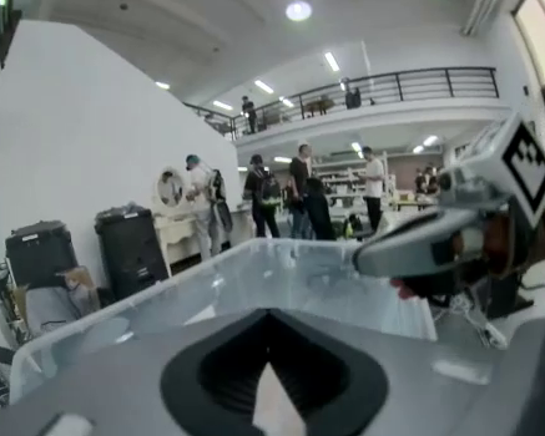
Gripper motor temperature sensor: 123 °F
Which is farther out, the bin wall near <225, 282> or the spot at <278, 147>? the spot at <278, 147>
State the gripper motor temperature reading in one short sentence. The gripper motor temperature reads 123 °F.
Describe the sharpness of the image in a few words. Soft and slightly blurry
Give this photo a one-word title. Workshop
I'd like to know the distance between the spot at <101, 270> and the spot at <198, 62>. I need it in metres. 7.20 metres
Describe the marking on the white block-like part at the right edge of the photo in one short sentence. It has a black-and-white, blocky square marker pattern.
